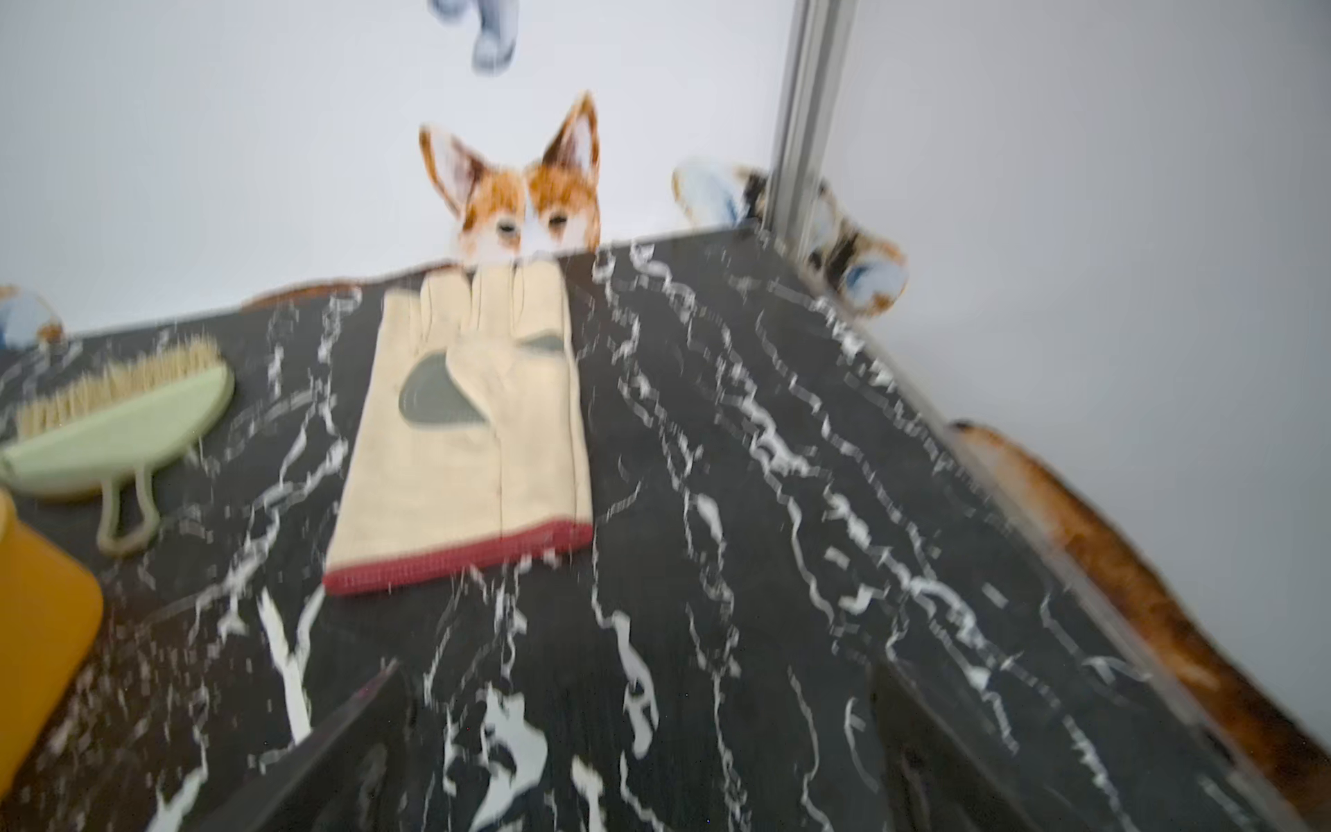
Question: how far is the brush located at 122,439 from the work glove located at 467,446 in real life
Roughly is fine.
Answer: 22 cm

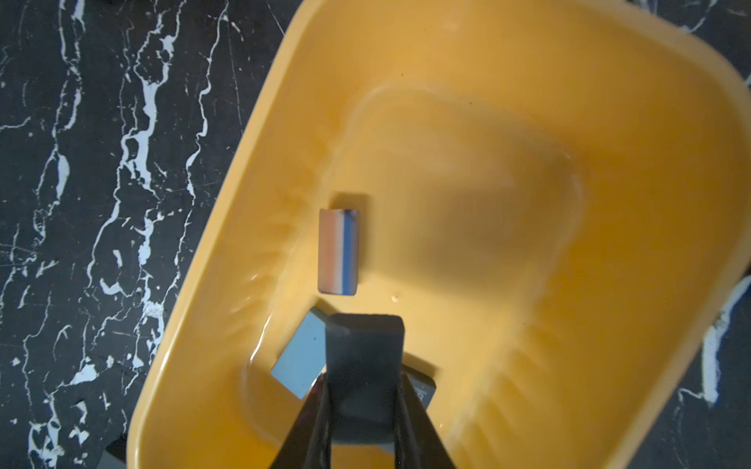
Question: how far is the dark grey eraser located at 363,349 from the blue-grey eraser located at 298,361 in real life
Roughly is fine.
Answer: 9 cm

